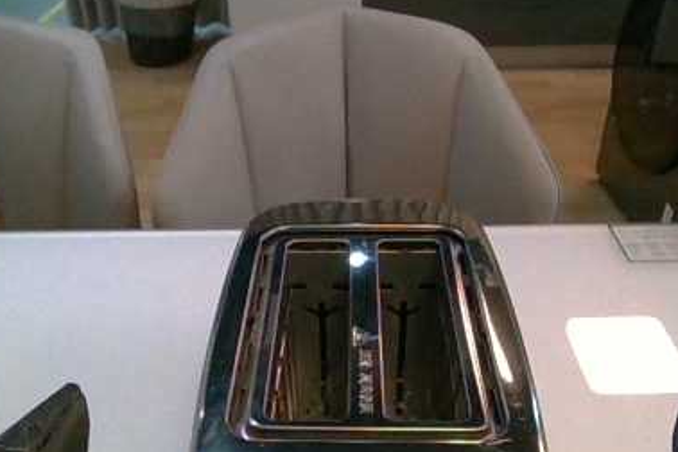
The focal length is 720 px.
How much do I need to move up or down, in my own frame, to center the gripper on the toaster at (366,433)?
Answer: Down 0.140 m
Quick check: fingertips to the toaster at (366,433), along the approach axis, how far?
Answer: 0.140 m
